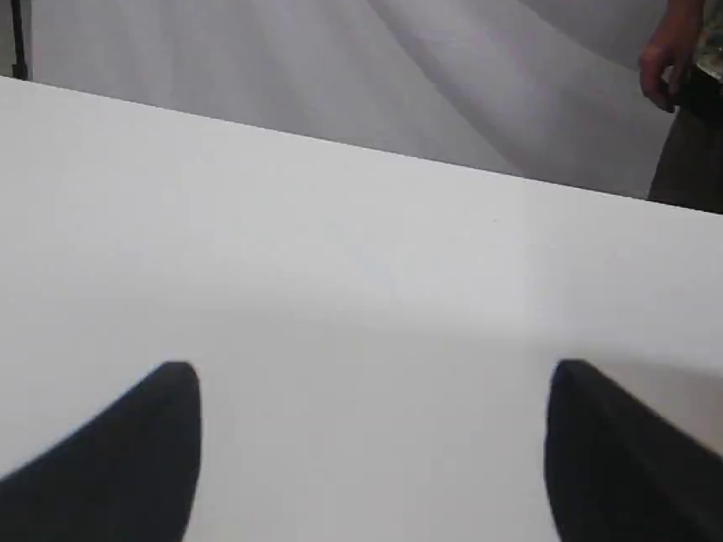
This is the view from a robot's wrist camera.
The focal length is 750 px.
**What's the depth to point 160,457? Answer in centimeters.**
10 cm

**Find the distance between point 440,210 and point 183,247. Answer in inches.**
8 in

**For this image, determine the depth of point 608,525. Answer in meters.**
0.10 m

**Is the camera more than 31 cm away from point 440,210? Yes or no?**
Yes

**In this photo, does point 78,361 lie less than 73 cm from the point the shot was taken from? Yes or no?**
Yes

